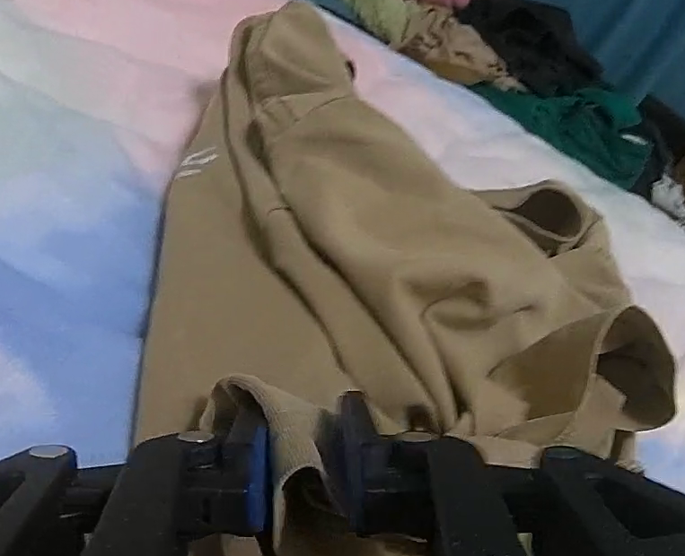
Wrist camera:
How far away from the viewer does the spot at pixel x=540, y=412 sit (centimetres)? about 21.1 cm
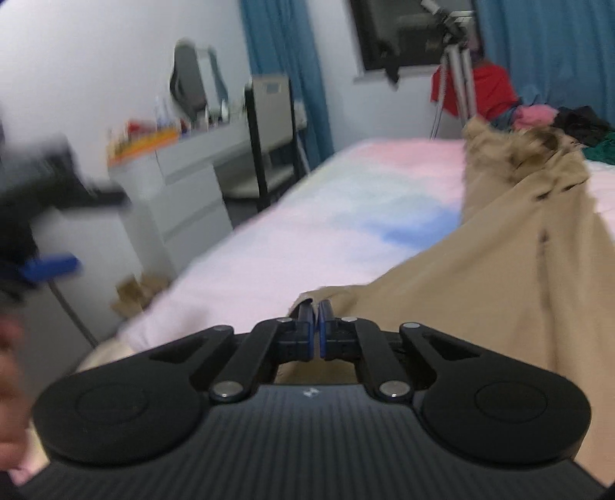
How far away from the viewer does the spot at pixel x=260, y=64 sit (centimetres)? about 168.3 cm
